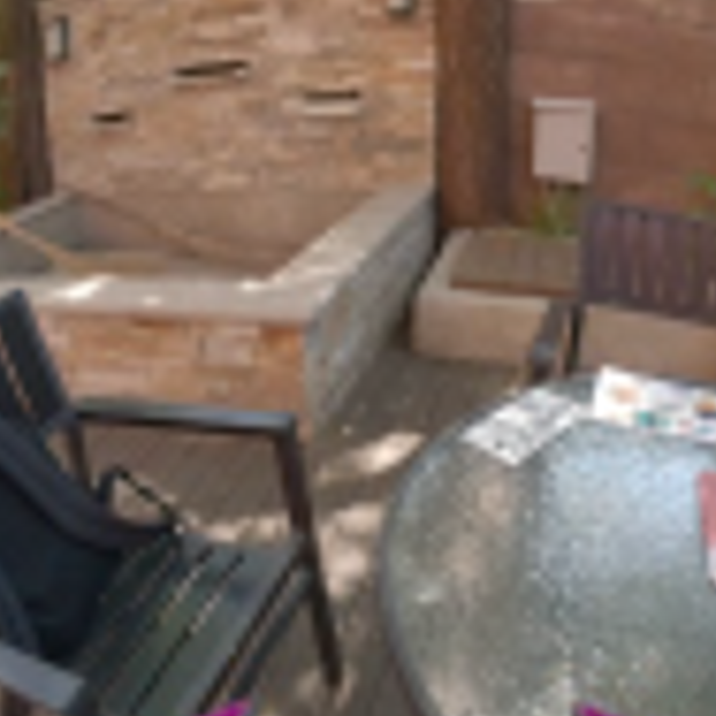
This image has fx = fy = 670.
Give me the depth of the worktop at (x=590, y=575). Measure in m. A rough figure will do.

0.6 metres

What is the distance between the camera and the spot at (x=217, y=133) in m? A rough figure will do.

3.7 metres

Measure how much further back the spot at (x=247, y=133) is relative to the spot at (x=346, y=666). Measure in m. A rough figure will do.

2.3 metres

Note to self: check how much farther the spot at (x=575, y=49) is from the camera than the spot at (x=133, y=597). Measure in m. A rough figure will do.

2.2 metres

how far away is the worktop at (x=590, y=575) from the spot at (x=407, y=323)
Measure in m. A rough figure will do.

2.4 metres

Could you estimate how far the spot at (x=407, y=323) is from the camera in m? A rough figure will do.

3.0 metres

I need the actual distance from the spot at (x=453, y=125) to the spot at (x=133, y=597), not the on-screen one. Measure in m. A rough figure will do.

2.9 metres

Could you estimate how far the spot at (x=453, y=125) is from the camera in m? A rough figure will do.

3.3 metres

